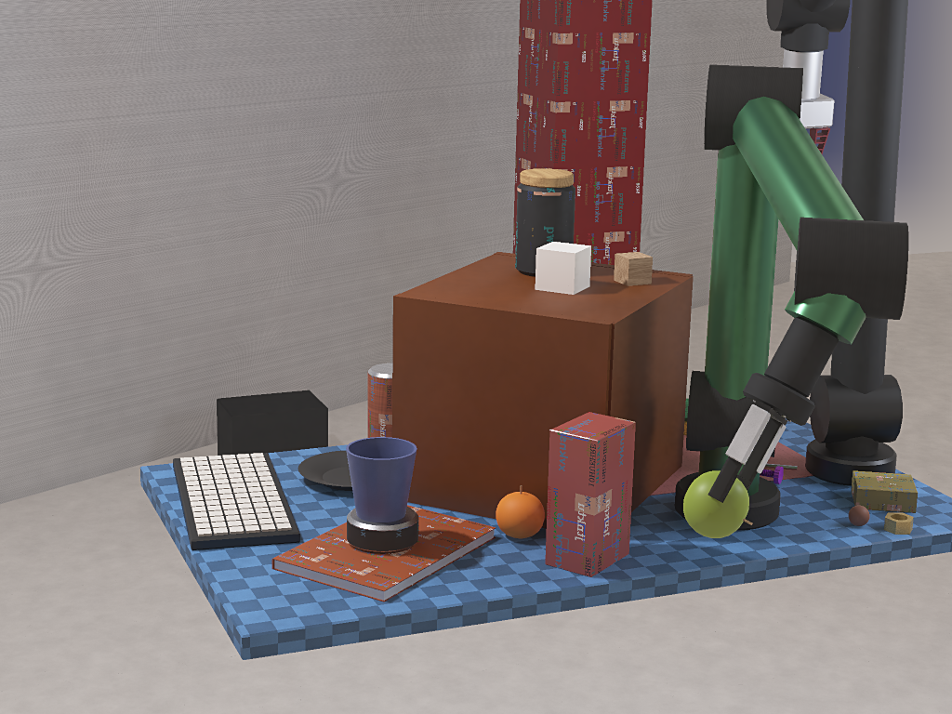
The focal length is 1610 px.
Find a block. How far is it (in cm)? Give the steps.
Location: (562, 268)
Endpoints: (535, 267), (589, 269)
Size in the image = sqrt((589 - 535)**2 + (269 - 267)**2) = 54 px
Physical size ~ 7.0 cm
Depth = focal length * physical size / size in the image = 1610 * 7.0 / 54 = 208.7 cm
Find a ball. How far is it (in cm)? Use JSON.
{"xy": [859, 515], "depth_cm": 201.5}
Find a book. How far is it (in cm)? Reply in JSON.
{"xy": [384, 570], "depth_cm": 182.7}
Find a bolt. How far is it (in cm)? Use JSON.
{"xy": [774, 474], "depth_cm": 216.0}
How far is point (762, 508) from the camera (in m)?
2.005
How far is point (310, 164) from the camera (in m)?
4.978
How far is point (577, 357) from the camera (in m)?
1.922
